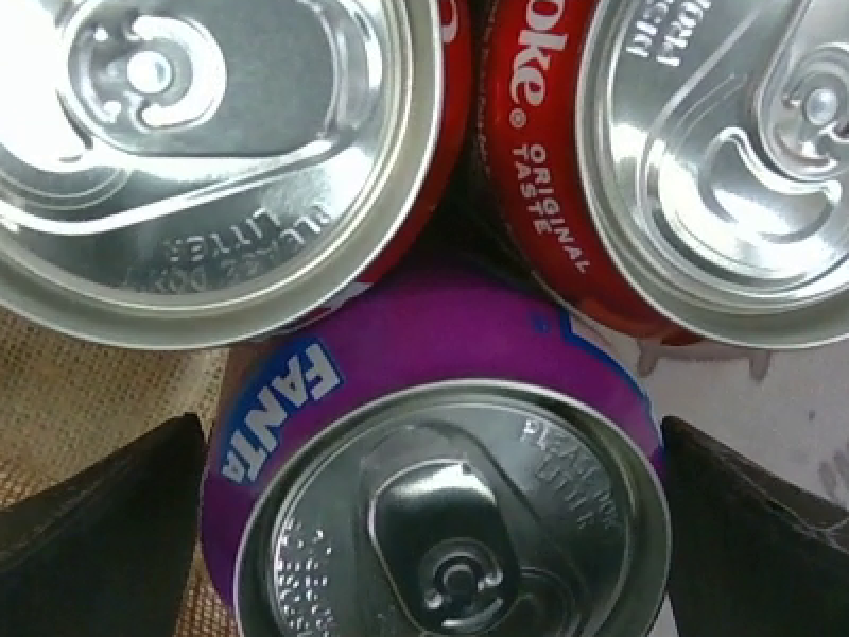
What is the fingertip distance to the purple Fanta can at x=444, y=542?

roughly 5.4 cm

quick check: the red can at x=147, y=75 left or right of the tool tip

left

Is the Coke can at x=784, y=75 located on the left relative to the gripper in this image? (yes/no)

no

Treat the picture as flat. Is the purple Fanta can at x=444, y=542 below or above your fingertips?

below

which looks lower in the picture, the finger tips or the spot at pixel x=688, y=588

the spot at pixel x=688, y=588

